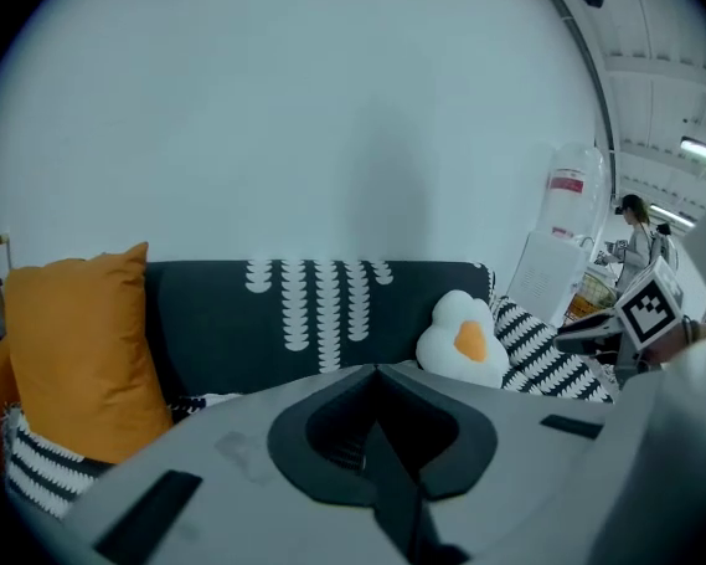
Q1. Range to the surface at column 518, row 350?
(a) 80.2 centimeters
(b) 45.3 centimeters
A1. (b) 45.3 centimeters

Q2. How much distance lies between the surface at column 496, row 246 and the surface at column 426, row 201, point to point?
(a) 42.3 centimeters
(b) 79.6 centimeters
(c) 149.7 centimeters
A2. (a) 42.3 centimeters

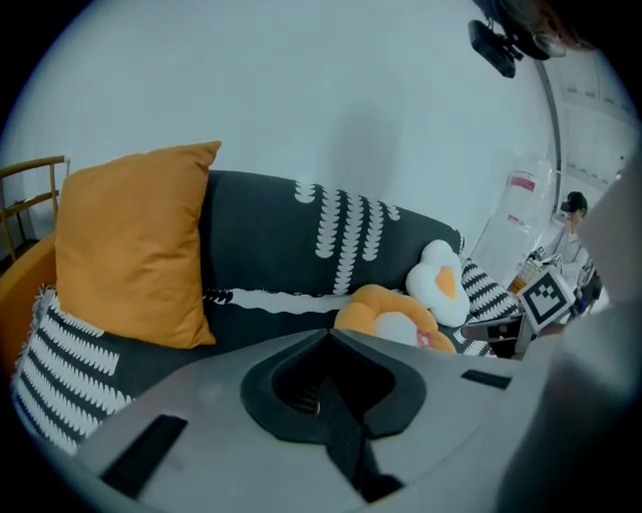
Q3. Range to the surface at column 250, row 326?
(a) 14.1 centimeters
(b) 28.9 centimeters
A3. (b) 28.9 centimeters

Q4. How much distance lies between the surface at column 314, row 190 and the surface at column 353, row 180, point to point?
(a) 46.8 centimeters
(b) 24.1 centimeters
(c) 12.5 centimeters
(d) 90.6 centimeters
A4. (c) 12.5 centimeters

